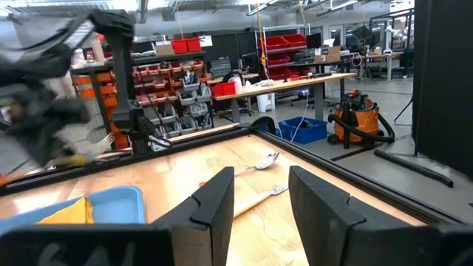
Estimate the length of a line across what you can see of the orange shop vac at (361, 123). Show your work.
Real size ≈ 53.1 cm
Endpoints: (361, 92), (361, 143)
Apparent size = 143 − 92 = 51 px
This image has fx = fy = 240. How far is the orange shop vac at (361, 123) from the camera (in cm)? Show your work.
Depth = focal length × real size ÷ apparent size = 240 × 53.1 ÷ 51 = 249.9 cm
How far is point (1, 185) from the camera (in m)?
0.601
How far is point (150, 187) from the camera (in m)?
0.552
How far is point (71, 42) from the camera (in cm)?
53.0
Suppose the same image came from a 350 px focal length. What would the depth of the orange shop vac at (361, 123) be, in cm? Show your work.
Depth = focal length × real size ÷ apparent size = 350 × 53.1 ÷ 51 = 364.4 cm
